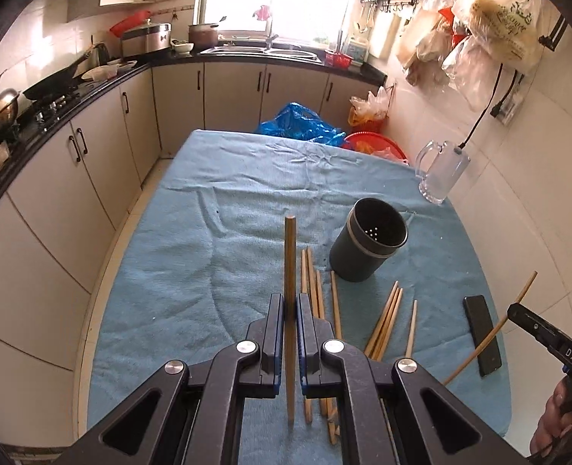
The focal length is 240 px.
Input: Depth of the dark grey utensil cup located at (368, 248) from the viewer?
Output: 26.8 centimeters
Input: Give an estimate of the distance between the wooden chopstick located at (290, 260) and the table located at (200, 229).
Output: 26.4 centimeters
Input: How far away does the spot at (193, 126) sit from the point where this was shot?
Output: 138.3 centimeters
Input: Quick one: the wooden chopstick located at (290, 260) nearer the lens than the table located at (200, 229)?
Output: yes
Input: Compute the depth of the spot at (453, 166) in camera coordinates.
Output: 43.4 centimeters
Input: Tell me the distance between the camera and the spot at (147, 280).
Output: 27.4 centimeters
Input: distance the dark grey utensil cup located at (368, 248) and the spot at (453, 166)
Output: 38.1 centimeters
